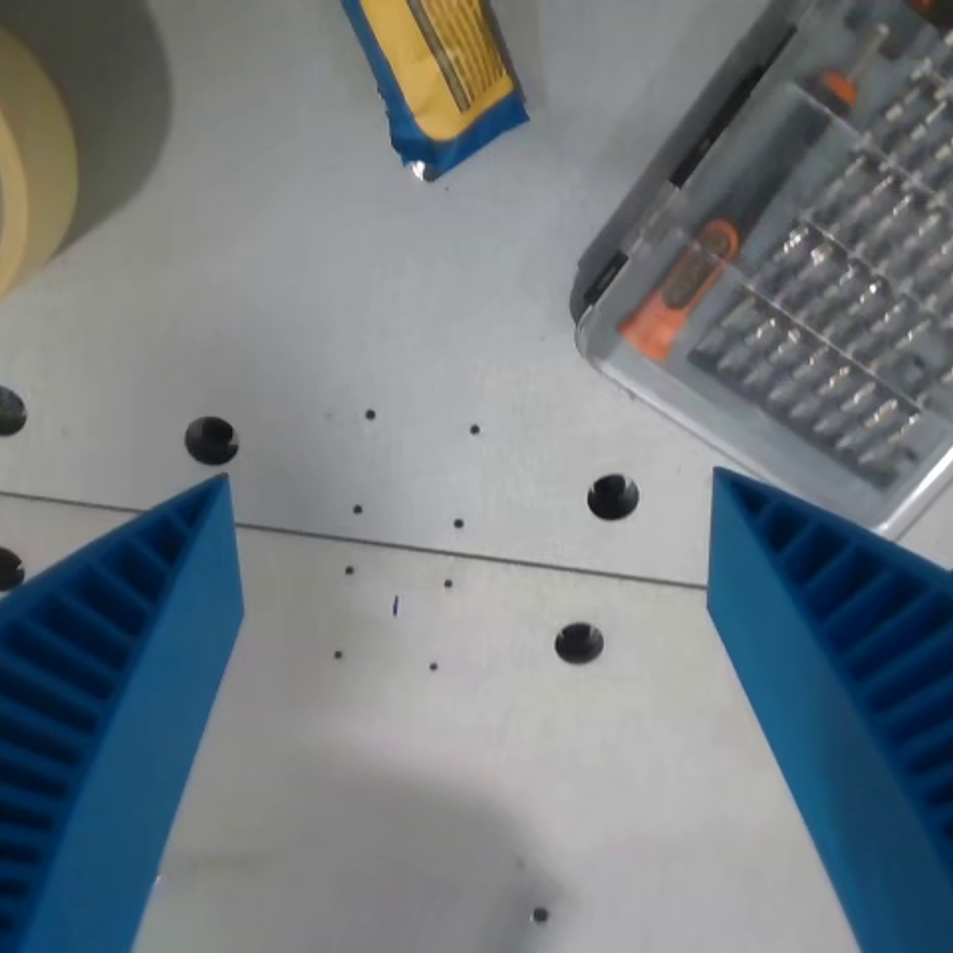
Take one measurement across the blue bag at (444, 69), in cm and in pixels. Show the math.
Physical span ≈ 3.7 cm
Edge pixels: (380, 93), (505, 47)
Span in pixels = √((505 − 380)² + (93 − 47)²) = 133 px
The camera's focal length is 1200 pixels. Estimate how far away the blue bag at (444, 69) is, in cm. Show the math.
Depth = focal length × physical span / span in pixels = 1200 × 3.7 / 133 = 33.4 cm
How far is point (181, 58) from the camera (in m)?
0.357
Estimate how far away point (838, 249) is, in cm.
36.6
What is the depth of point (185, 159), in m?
0.369
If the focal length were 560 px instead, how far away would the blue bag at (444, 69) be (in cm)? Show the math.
Depth = focal length × physical span / span in pixels = 560 × 3.7 / 133 = 15.6 cm
